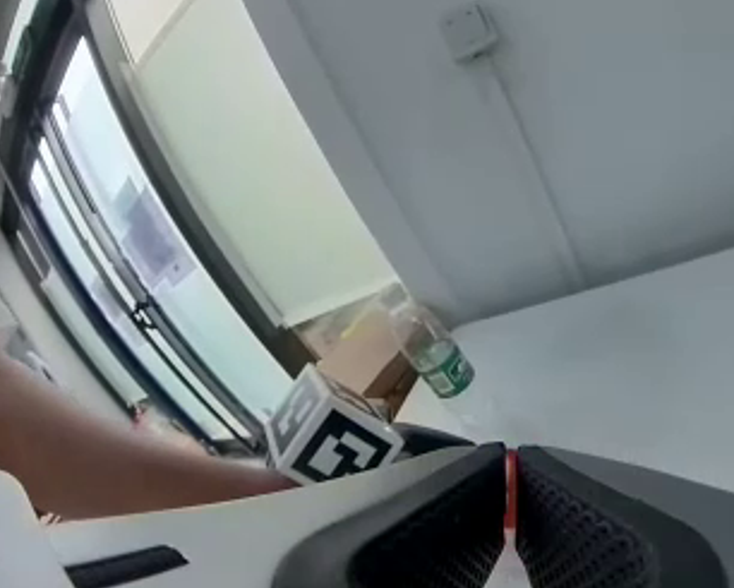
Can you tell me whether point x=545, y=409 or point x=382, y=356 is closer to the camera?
Point x=545, y=409 is the nearer one.
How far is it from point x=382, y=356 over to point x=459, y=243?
roughly 0.274m
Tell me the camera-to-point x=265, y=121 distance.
Estimated at 1.089m.
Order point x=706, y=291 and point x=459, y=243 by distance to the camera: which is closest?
Point x=706, y=291 is closest.
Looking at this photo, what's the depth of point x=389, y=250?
I'd estimate 0.780m.
